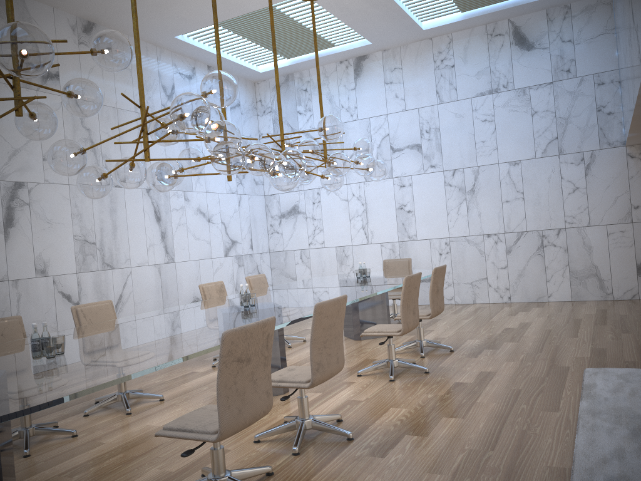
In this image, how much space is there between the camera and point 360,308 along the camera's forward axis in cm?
759

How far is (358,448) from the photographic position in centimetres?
372

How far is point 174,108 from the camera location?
12.5 ft

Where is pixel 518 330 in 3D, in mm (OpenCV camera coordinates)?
(2610, 1183, 7314)

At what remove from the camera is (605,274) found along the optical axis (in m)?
9.21

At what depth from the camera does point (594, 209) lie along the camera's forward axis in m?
9.24

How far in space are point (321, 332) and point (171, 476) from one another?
131cm

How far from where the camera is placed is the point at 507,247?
32.5ft

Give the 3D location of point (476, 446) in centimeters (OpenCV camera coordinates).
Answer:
(100, 132, 356)

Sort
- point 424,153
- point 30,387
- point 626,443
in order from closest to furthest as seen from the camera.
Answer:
1. point 30,387
2. point 626,443
3. point 424,153

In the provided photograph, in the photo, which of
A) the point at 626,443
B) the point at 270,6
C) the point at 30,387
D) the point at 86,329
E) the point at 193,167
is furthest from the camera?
the point at 270,6

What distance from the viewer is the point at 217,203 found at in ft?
35.2

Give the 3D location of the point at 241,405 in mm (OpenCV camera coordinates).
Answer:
(-422, 880, 2960)

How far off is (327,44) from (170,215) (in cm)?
436

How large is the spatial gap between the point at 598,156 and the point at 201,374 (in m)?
7.22

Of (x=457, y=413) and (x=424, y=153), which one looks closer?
(x=457, y=413)

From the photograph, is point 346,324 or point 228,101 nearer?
point 228,101

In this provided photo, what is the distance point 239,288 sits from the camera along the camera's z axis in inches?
439

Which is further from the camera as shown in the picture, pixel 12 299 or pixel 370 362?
pixel 12 299

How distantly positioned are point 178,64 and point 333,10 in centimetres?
310

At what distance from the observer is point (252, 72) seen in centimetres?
1149

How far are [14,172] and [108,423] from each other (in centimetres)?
395

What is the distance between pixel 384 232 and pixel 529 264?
2.76 m
